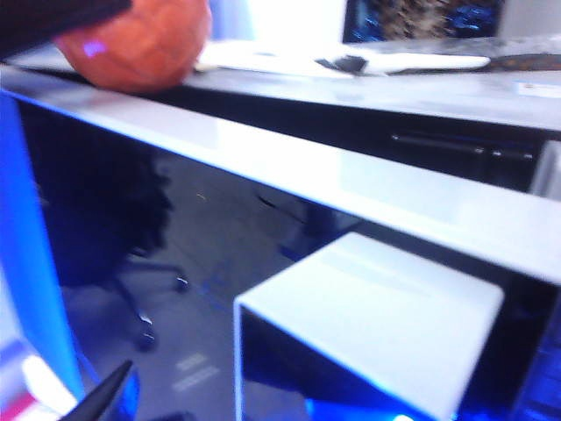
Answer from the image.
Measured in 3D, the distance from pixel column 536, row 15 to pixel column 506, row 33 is 4 centimeters.
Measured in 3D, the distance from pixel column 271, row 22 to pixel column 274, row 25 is 1 centimeter.
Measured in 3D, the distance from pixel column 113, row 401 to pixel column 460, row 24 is 61 centimeters.
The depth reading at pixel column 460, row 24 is 54 centimeters.
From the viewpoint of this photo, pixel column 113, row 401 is 9 centimeters away.
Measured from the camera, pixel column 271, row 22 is 79 centimeters away.
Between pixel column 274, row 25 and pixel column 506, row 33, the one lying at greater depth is pixel column 274, row 25.
